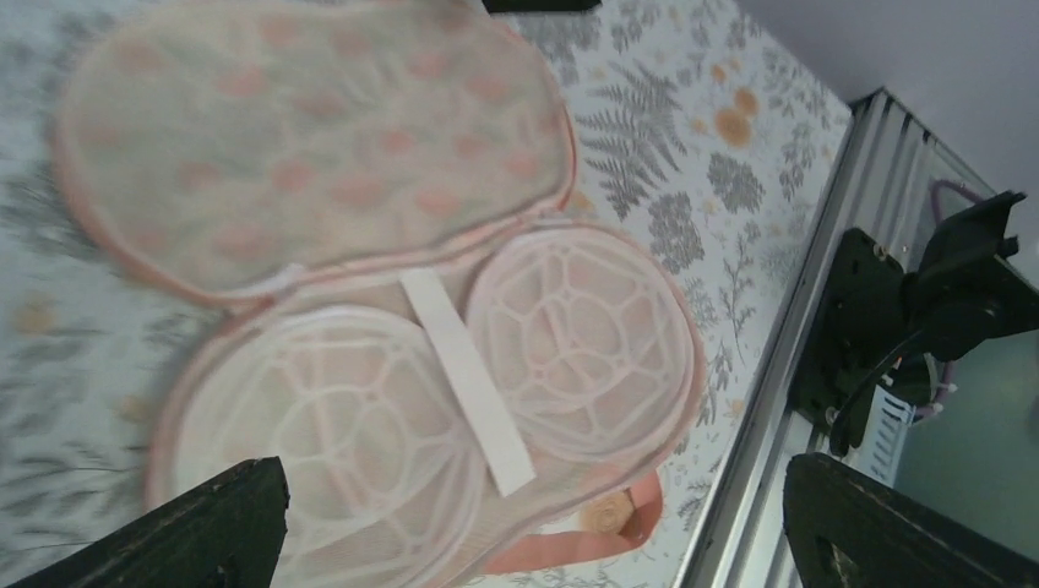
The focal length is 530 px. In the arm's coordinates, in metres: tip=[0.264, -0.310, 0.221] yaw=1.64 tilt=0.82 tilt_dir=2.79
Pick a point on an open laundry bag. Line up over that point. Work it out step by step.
Open laundry bag: at (308, 159)
Going straight down, the gripper lands at: (373, 465)
Gap right in the picture: about -0.052 m
Gap up in the picture: about 0.180 m
Picture right, in the arm's axes = (cos(yaw), sin(yaw)) = (cos(1.64), sin(1.64)) = (-0.069, 0.998)
Picture up, in the arm's axes = (-sin(yaw), cos(yaw)) = (-0.998, -0.069)
Move = gap right * picture right + gap up * picture up = -0.052 * (-0.069, 0.998) + 0.180 * (-0.998, -0.069) = (-0.176, -0.064) m
Target = tip + move = (0.264, -0.310) + (-0.176, -0.064) = (0.088, -0.374) m
Length of the move = sqrt((-0.176)^2 + (-0.064)^2) = 0.187 m
Lined up before the move (within 0.02 m)? 0.187 >= 0.02, so no
